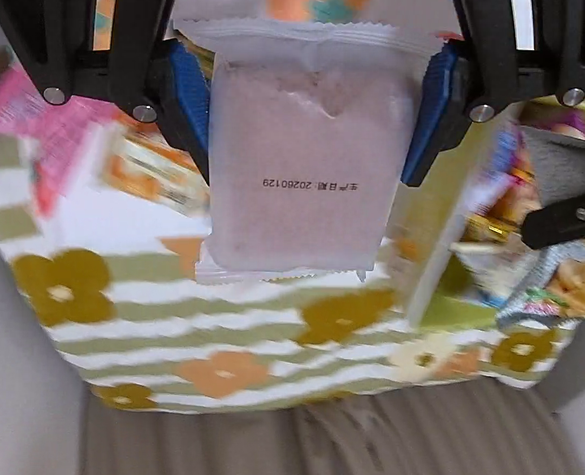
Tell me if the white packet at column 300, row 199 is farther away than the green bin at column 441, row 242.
Nope
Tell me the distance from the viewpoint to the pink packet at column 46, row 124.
Depth: 0.191 metres.
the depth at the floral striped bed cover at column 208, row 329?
Close to 0.791 metres.
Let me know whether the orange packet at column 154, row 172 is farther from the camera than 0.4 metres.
Nope
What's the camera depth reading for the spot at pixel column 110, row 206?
0.511 metres or so.
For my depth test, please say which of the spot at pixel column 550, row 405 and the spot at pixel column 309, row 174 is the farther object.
The spot at pixel column 550, row 405 is the more distant one.
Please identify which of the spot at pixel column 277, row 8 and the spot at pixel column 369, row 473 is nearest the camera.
The spot at pixel column 277, row 8 is in front.
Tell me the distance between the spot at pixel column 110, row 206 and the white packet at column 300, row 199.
It's about 0.508 metres.
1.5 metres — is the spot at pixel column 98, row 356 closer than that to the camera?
Yep
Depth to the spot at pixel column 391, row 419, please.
Its depth is about 1.225 metres.
